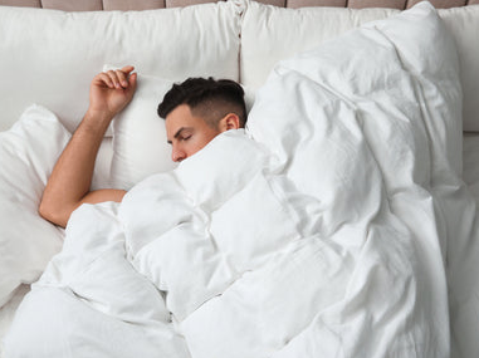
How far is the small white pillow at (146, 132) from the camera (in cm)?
131.2
